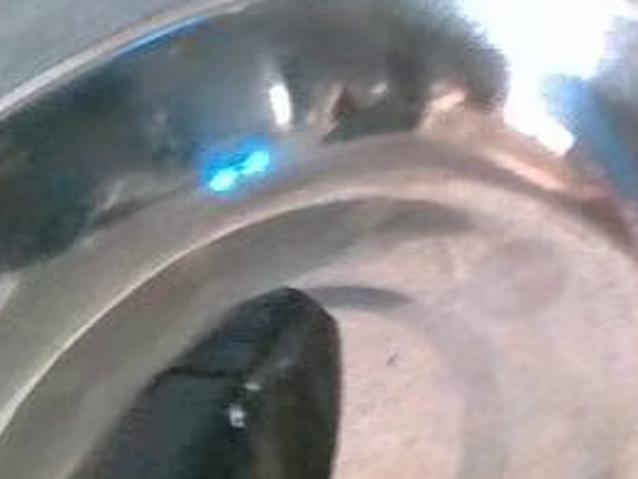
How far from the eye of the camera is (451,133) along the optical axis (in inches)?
6.07

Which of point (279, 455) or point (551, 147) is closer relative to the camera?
point (279, 455)

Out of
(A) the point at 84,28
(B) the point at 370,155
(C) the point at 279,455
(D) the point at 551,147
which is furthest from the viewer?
(A) the point at 84,28

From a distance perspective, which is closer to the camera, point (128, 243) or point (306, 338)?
point (306, 338)

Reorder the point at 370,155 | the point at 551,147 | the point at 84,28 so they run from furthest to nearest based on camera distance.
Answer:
the point at 84,28 > the point at 370,155 > the point at 551,147

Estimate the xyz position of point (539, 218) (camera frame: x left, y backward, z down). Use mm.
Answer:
(-31, -138, -3)

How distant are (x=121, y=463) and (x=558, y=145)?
86mm

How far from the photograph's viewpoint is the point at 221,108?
174 millimetres

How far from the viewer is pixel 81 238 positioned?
0.597 ft

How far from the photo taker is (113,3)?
24.1 cm

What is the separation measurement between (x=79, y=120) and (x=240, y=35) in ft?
0.106

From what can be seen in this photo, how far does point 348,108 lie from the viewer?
0.542 ft

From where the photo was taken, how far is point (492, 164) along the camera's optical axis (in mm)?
147

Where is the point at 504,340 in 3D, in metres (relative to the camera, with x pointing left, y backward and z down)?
(-0.024, -0.128, 0.013)

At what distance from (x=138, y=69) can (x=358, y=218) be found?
46mm

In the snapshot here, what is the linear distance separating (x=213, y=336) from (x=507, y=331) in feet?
0.155

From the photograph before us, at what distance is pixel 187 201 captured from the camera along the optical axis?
0.179 meters

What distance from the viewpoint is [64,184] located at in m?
0.180

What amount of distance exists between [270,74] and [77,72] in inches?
1.31

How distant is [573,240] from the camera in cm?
13.2

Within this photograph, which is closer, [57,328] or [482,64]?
[482,64]

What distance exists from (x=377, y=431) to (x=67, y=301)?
0.240ft

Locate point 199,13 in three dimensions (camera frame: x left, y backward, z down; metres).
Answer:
(0.019, -0.171, -0.037)
